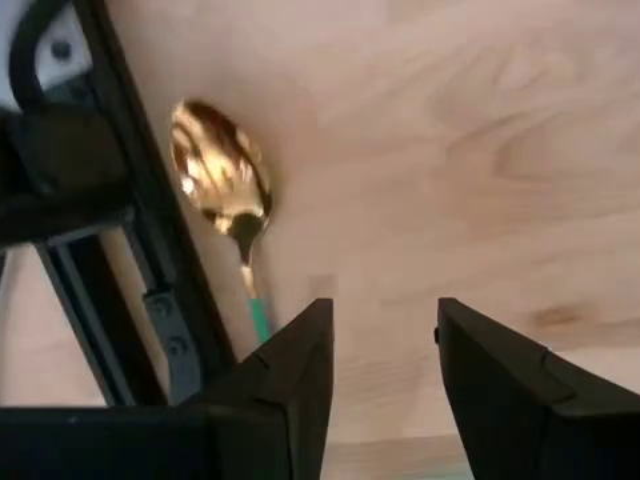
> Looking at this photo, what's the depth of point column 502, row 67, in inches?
About 6.4 in from the camera.
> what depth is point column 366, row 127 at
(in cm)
18.3 cm.
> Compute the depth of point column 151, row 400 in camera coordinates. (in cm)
It's 24.3 cm away.
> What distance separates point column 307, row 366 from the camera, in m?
The depth is 0.073 m.
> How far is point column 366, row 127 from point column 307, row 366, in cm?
About 13.2 cm, straight-line.
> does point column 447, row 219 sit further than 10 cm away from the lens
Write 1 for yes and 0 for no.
1
